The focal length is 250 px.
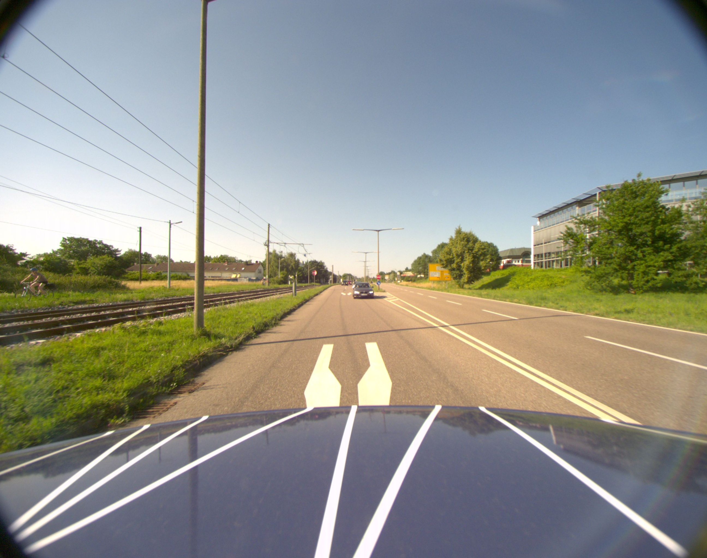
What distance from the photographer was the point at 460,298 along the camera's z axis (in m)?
22.3

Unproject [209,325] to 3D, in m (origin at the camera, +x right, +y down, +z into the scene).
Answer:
(-4.42, 1.33, 7.52)

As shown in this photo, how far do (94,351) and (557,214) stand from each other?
68.3 meters

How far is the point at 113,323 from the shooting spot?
26.4 feet

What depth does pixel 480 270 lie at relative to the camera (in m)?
36.9

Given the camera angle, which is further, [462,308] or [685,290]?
[685,290]

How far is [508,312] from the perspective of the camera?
41.2 ft

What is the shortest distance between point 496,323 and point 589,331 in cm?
259

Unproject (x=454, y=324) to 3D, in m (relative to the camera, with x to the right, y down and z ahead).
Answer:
(3.84, 1.63, 9.58)

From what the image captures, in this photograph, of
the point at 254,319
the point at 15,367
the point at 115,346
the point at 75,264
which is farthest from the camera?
the point at 75,264

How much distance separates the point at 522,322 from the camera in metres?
9.44

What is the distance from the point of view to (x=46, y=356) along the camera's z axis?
4.06m

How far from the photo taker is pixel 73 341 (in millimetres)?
5455

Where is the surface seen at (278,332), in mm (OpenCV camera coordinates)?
(-2645, 1754, 8592)

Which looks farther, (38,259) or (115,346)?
(38,259)

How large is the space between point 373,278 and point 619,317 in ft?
87.2

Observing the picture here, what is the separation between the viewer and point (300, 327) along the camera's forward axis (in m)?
9.41

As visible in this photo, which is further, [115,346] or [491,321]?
[491,321]

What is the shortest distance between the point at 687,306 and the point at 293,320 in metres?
19.6

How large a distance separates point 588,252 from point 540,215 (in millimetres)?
39273

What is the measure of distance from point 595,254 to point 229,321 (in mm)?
28466

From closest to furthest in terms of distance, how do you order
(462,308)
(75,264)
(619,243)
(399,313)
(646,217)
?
(399,313) → (462,308) → (646,217) → (619,243) → (75,264)

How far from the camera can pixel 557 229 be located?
48.9 meters
